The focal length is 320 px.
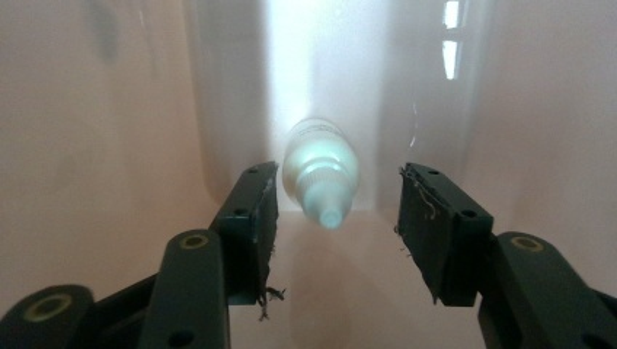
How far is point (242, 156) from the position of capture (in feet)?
0.554

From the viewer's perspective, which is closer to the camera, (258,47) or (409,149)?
(258,47)

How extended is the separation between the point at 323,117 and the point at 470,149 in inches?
3.20

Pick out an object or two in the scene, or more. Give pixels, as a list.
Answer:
- small white bottle (320, 170)

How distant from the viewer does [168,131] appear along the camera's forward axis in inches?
6.40

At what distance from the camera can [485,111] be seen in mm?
160

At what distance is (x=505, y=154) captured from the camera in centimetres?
16.5

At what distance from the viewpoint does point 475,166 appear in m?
0.172

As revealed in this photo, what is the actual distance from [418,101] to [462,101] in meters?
0.022

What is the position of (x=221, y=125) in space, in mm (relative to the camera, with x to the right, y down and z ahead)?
(-44, -26, 163)

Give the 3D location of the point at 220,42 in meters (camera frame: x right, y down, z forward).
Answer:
(-0.041, -0.062, 0.148)

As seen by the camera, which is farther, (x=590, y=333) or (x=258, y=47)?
(x=258, y=47)

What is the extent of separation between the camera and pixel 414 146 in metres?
0.169

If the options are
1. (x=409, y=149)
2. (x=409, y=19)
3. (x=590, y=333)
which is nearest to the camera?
(x=590, y=333)

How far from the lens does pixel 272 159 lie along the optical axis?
0.170 metres

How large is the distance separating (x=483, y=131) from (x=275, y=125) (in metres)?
0.109

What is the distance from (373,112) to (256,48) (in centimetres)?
6.5

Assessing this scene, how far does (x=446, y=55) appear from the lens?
152mm
